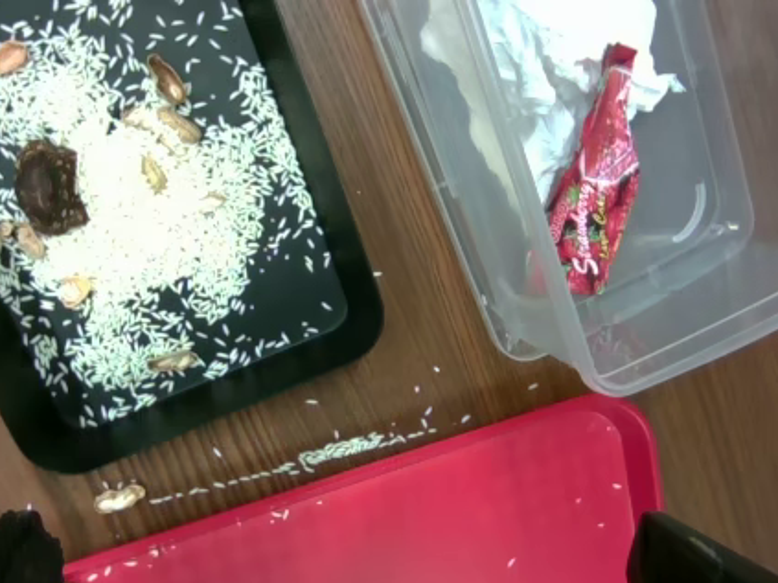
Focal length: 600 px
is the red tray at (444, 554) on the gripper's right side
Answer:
Yes
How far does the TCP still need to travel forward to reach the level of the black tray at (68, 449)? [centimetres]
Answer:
18.0 centimetres
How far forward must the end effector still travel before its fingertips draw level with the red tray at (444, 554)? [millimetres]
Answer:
206 millimetres
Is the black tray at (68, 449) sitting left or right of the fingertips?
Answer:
Left
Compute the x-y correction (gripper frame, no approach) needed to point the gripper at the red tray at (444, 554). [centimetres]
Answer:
Right 6.4 centimetres, then down 22.0 centimetres
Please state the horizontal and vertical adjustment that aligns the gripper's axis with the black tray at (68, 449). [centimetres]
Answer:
Left 14.3 centimetres, then down 11.9 centimetres
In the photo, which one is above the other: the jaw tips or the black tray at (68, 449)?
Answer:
The black tray at (68, 449)
